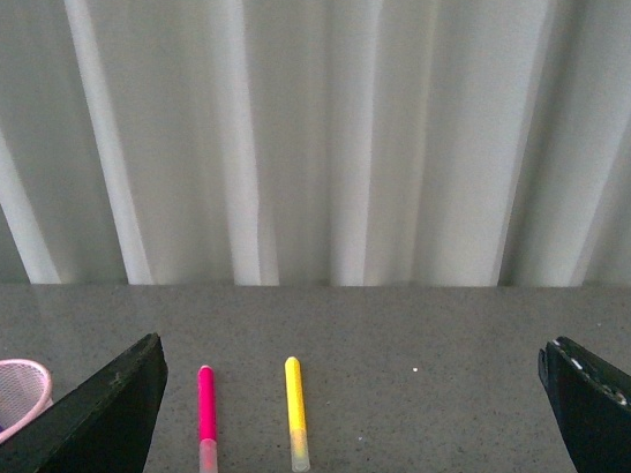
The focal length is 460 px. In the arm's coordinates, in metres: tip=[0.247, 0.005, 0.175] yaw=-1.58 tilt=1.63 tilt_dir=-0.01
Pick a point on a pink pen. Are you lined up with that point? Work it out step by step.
Pink pen: pixel (205, 421)
Going straight down, the gripper lands: below the image
Error right in the image ≈ -0.116 m
Error up in the image ≈ 0.234 m
Image right, in the arm's axes = (cos(yaw), sin(yaw)) = (cos(-1.58), sin(-1.58)) = (-0.009, -1.000)
Image up, in the arm's axes = (-sin(yaw), cos(yaw)) = (1.000, -0.009)
Move = error right × image right + error up × image up = -0.116 × (-0.009, -1.000) + 0.234 × (1.000, -0.009) = (0.235, 0.114) m
Target = tip + move = (0.247, 0.005) + (0.235, 0.114) = (0.482, 0.119) m
Length of the move = √(0.235² + 0.114²) = 0.261 m
Lined up (within 0.02 m)? 0.261 ≥ 0.02, so no
